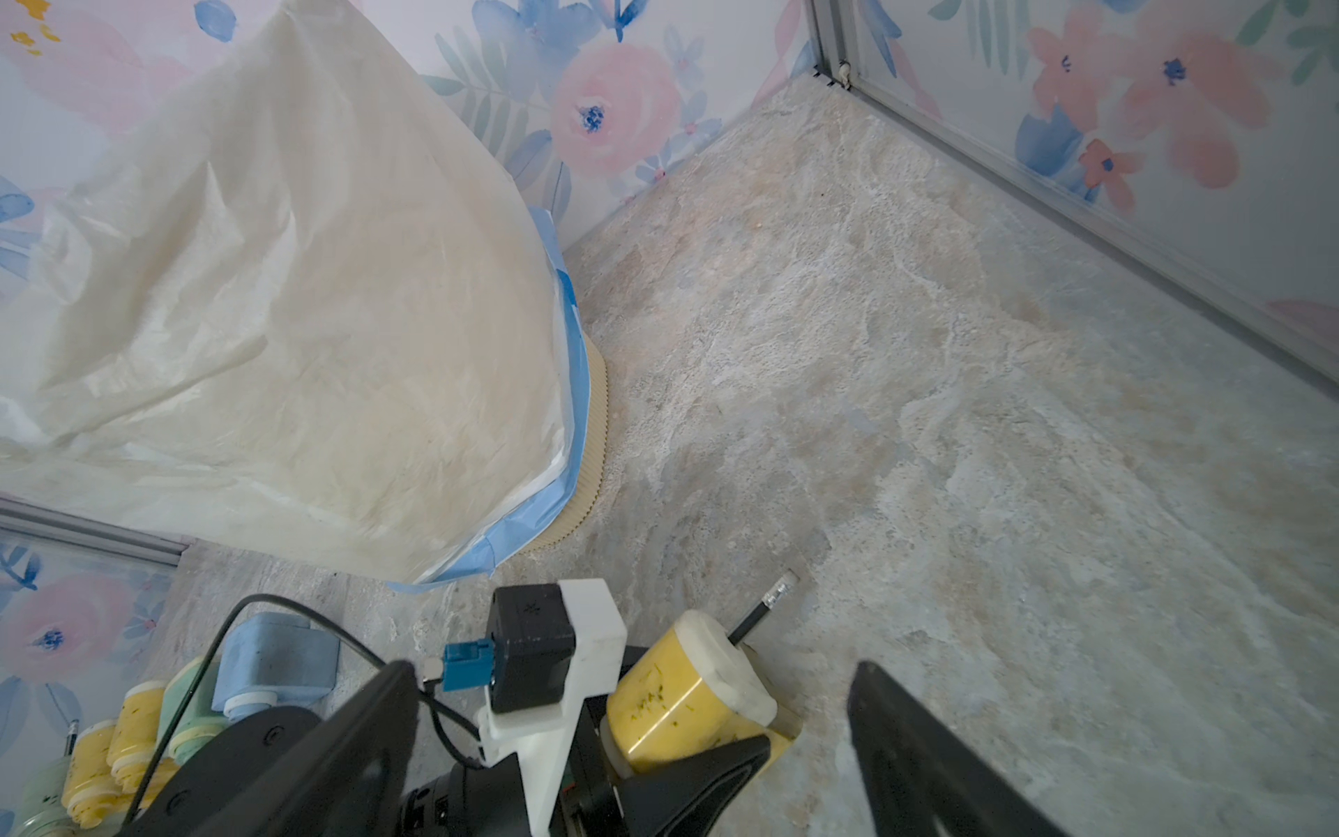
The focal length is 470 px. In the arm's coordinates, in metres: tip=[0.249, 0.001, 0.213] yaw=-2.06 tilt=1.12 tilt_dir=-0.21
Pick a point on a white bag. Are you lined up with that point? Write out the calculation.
White bag: at (290, 326)
Going straight down, the gripper lands at: (833, 727)
Offset right in the image ≈ -0.134 m
Offset up in the image ≈ 0.117 m
Image right, in the arm's axes = (cos(yaw), sin(yaw)) = (cos(-2.06), sin(-2.06)) = (-0.470, -0.883)
Image up, in the arm's axes = (-sin(yaw), cos(yaw)) = (0.883, -0.470)
Move = offset right * image right + offset up * image up = -0.134 * (-0.470, -0.883) + 0.117 * (0.883, -0.470) = (0.166, 0.063) m
Target = tip + move = (0.249, 0.001) + (0.166, 0.063) = (0.415, 0.064) m
Length of the move = sqrt(0.166^2 + 0.063^2) = 0.178 m
Lined up (within 0.02 m)? 0.178 >= 0.02, so no
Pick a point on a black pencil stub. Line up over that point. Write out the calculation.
Black pencil stub: at (761, 609)
Going straight down, the gripper lands at: (833, 727)
Offset right in the image ≈ -0.025 m
Offset up in the image ≈ 0.053 m
Image right, in the arm's axes = (cos(yaw), sin(yaw)) = (cos(-2.06), sin(-2.06)) = (-0.470, -0.883)
Image up, in the arm's axes = (-sin(yaw), cos(yaw)) = (0.883, -0.470)
Move = offset right * image right + offset up * image up = -0.025 * (-0.470, -0.883) + 0.053 * (0.883, -0.470) = (0.059, -0.003) m
Target = tip + move = (0.249, 0.001) + (0.059, -0.003) = (0.308, -0.002) m
Length of the move = sqrt(0.059^2 + (-0.003)^2) = 0.059 m
Lined up before the move (within 0.02 m)? 0.059 >= 0.02, so no
